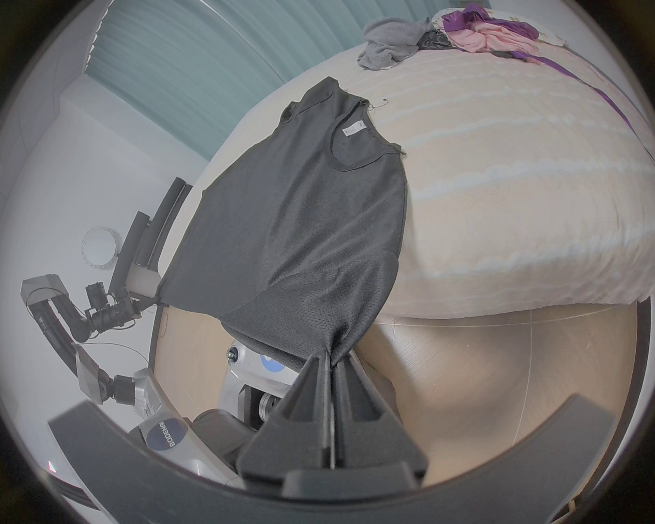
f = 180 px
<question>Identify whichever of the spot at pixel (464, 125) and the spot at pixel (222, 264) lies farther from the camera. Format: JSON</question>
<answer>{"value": "spot at pixel (222, 264)"}</answer>
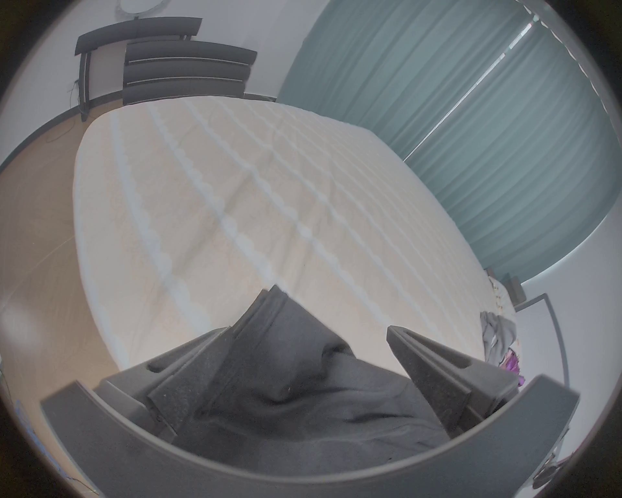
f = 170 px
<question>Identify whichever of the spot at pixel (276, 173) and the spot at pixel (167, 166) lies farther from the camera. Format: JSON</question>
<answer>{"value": "spot at pixel (276, 173)"}</answer>
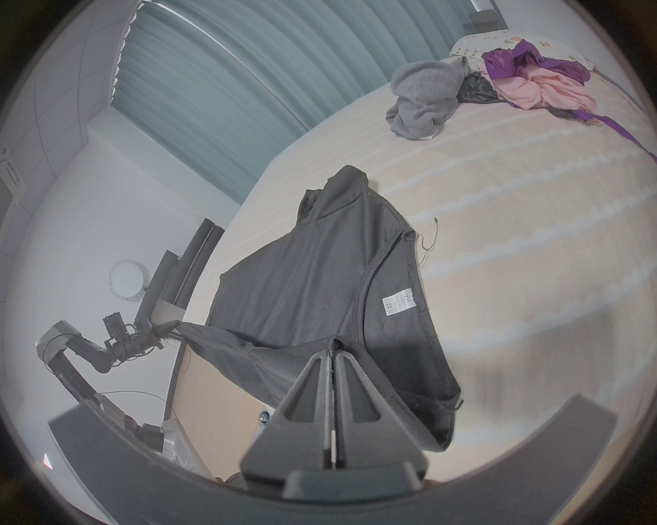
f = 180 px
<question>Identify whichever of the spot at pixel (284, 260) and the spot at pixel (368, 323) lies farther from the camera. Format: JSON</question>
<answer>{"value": "spot at pixel (284, 260)"}</answer>
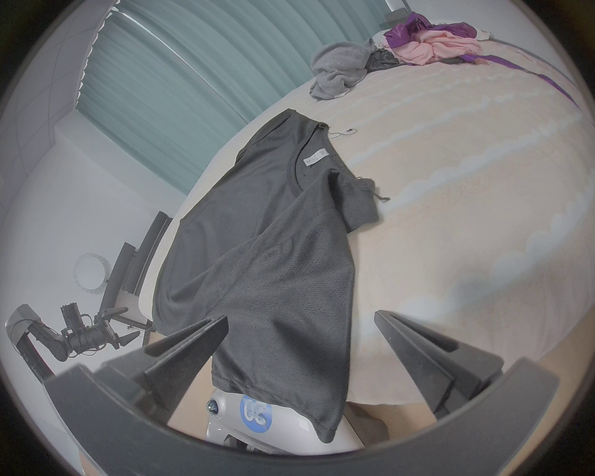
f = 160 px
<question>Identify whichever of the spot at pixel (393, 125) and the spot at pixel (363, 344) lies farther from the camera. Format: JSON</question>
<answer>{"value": "spot at pixel (393, 125)"}</answer>
